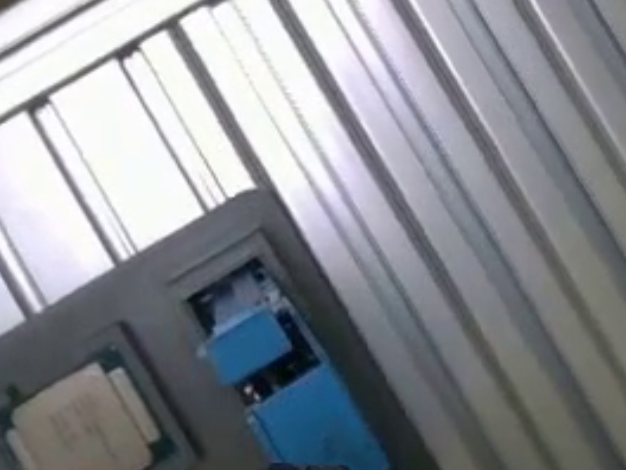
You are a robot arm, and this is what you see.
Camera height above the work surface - 0.352 m
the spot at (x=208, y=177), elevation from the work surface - 0.000 m
